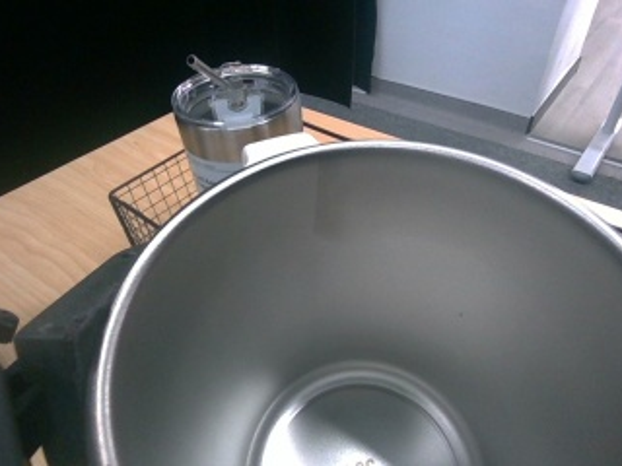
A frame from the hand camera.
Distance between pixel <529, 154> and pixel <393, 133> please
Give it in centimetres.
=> 55 cm.
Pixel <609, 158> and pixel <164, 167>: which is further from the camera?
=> Pixel <609, 158>.
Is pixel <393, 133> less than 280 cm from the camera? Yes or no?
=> Yes.
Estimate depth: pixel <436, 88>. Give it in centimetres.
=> 190 cm.
